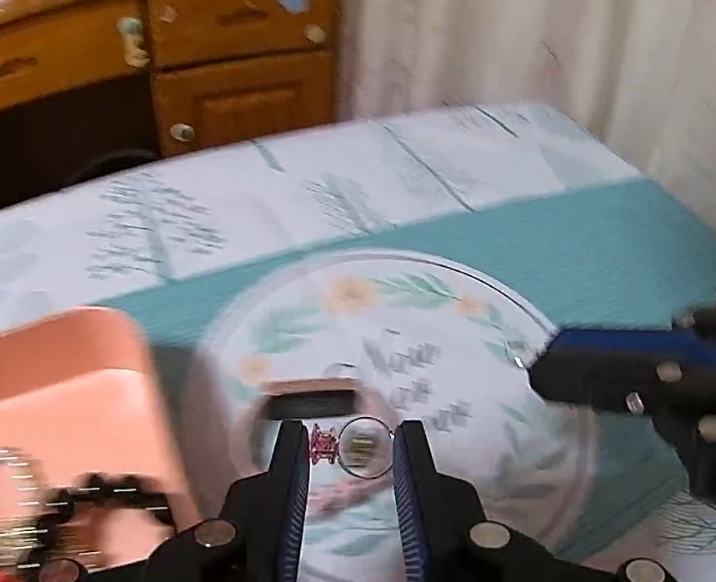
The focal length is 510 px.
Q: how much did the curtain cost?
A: Can't tell from the photo.
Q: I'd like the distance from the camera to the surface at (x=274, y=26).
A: around 32.2 inches
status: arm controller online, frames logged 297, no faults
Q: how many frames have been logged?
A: 297 frames
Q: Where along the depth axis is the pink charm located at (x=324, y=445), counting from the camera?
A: around 8.6 inches
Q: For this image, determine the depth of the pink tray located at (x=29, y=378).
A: around 8.5 inches
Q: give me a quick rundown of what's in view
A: A gripper is holding a thin ring with a small pink ornament over a table with a white and teal patterned cover. A peach tray with some beaded items sits at the left, and there's a round floral design in the middle. Wooden drawers and a pale curtain are behind the table.
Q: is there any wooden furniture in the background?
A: Yes, there's a brown wooden piece with drawers at the top left.
